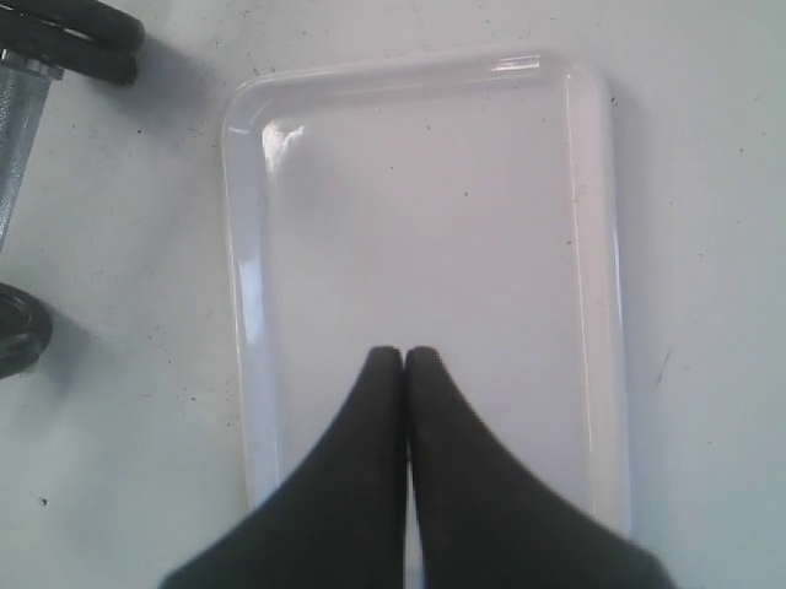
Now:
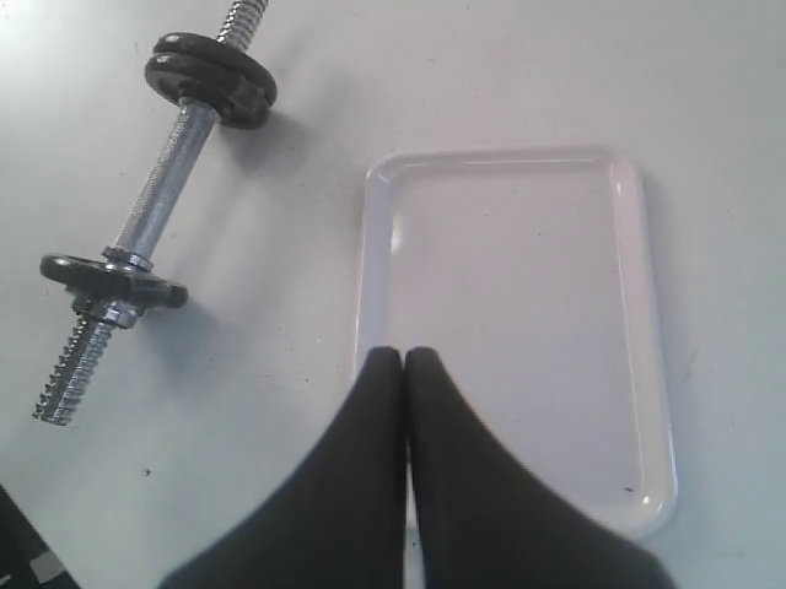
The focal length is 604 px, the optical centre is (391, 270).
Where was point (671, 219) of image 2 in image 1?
[658, 150]
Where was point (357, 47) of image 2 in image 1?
out of view
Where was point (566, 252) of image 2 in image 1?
[505, 215]
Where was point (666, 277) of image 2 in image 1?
[642, 243]
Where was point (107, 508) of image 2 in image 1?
[15, 536]
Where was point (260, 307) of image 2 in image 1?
[123, 309]
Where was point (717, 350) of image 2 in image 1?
[702, 345]
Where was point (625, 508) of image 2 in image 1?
hidden
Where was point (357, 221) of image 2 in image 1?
[224, 183]
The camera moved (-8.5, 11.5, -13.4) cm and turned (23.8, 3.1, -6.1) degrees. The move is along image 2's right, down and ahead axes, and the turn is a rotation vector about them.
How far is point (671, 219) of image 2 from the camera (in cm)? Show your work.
In image 1: (658, 150)
Lens distortion: small
With the camera's turn undone = (658, 150) rotated by (-23.8, -3.1, 6.1) degrees = (621, 432)
Shift in y = 432 - 219 = 213 px
Pixels from centre = 432 - 270 = 162 px
Depth = (focal length × move down - pixels from centre × move ahead) / shift = (604 × 11.5 - 162 × (-13.4)) / 213 = (6946 - (-2170.8)) / 213 = 9116.8 / 213 = 42.8 cm
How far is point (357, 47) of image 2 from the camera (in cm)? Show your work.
In image 1: out of view, so can't triangulate
Depth ≈ 51.4 cm
